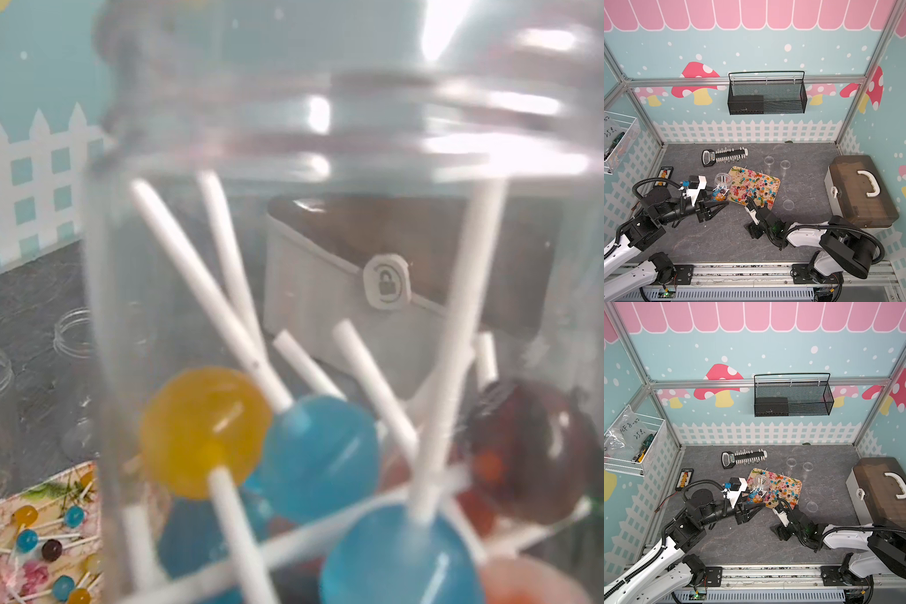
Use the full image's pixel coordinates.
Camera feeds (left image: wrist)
If I drew a straight line from pixel (33, 79) to pixel (39, 241), how long would it be?
[A] 20 cm [B] 14 cm [C] 28 cm
Answer: [A] 20 cm
In three-dimensional space, how far apart are pixel (577, 421) and pixel (136, 254)?
[A] 2 cm [B] 3 cm [C] 5 cm
Answer: [C] 5 cm
Would you say pixel (136, 254) is behind pixel (33, 79), depth-wise, from the camera's view?
[A] Yes [B] No
Answer: [B] No
From this vantage point, how far off is pixel (5, 525)?
[A] 28 cm [B] 46 cm
Answer: [B] 46 cm
Does the camera see pixel (577, 421) from a shorter distance than pixel (75, 275)?
[A] No [B] Yes
Answer: [B] Yes
Camera-to-pixel (39, 241) range?
[A] 163 cm [B] 85 cm [C] 44 cm
Answer: [B] 85 cm
What is the distance between pixel (5, 525) and pixel (52, 51), measured point to point?
[A] 55 cm [B] 101 cm
Answer: [A] 55 cm
